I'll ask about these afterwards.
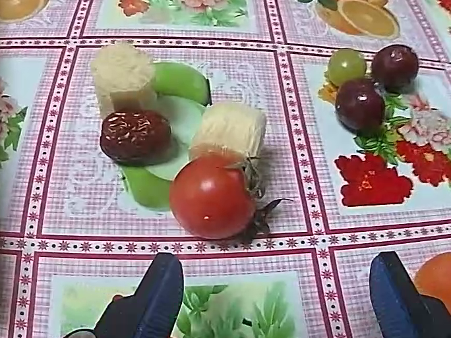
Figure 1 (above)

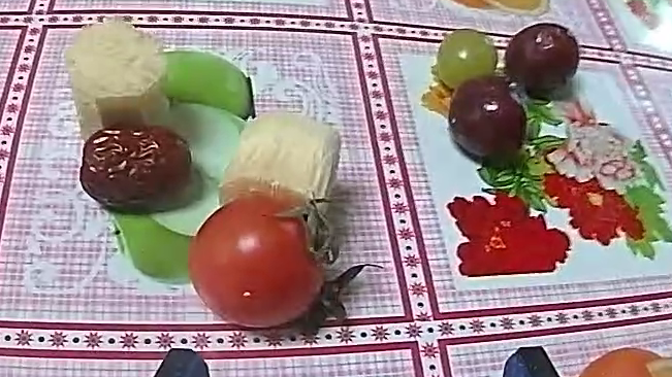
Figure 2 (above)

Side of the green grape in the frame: right.
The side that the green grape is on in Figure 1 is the right.
